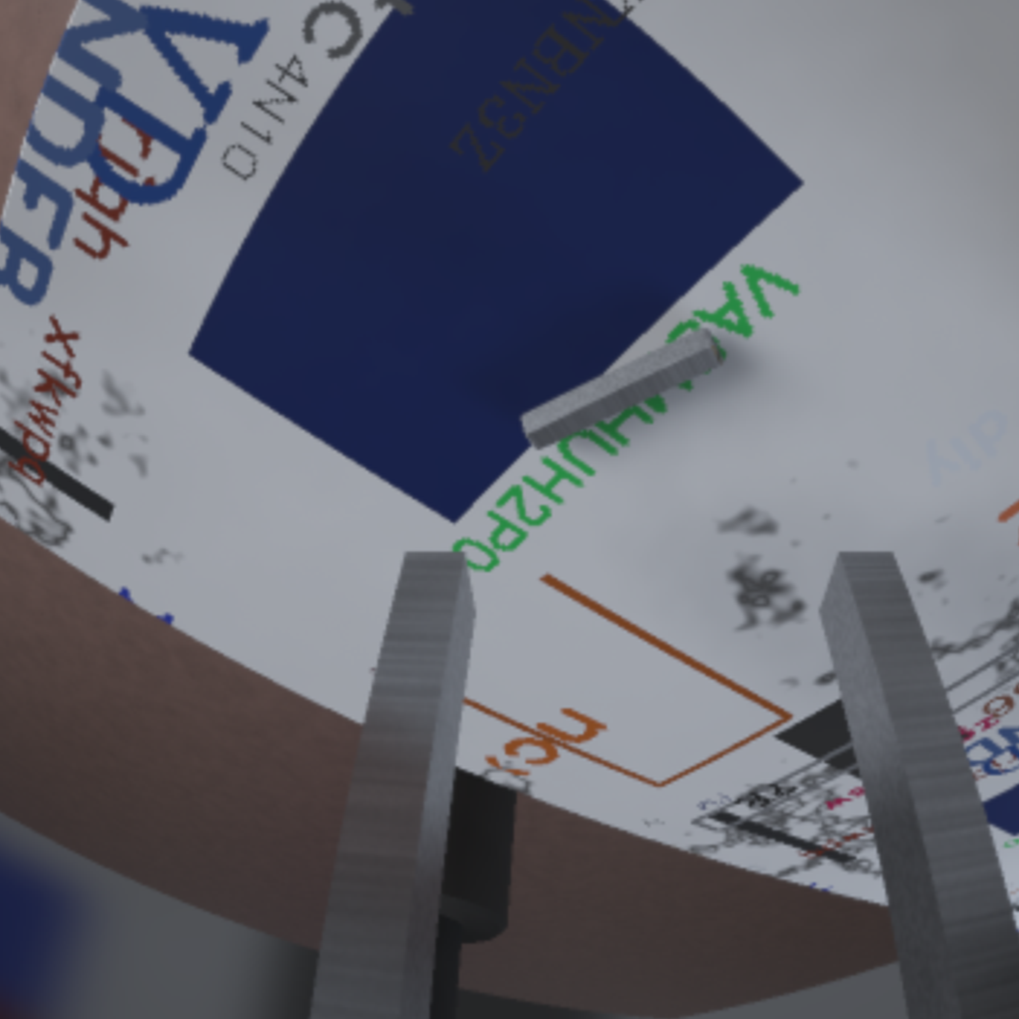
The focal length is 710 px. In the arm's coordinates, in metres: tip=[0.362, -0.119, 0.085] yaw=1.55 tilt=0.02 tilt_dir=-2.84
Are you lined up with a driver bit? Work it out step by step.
Driver bit: pixel (622, 387)
Going straight down, the gripper lands at: (643, 453)
Offset right in the picture ~ -0.005 m
Offset up in the picture ~ 0.021 m
Picture right, in the arm's axes = (cos(yaw), sin(yaw)) = (cos(1.55), sin(1.55)) = (0.021, 1.000)
Picture up, in the arm's axes = (-sin(yaw), cos(yaw)) = (-1.000, 0.021)
Move = offset right * picture right + offset up * picture up = -0.005 * (0.021, 1.000) + 0.021 * (-1.000, 0.021) = (-0.021, -0.005) m
Goal = tip + move = (0.362, -0.119) + (-0.021, -0.005) = (0.341, -0.124) m
Length of the move = sqrt((-0.021)**2 + (-0.005)**2) = 0.022 m
Lined up (within 0.02 m)? 0.022 >= 0.02, so no
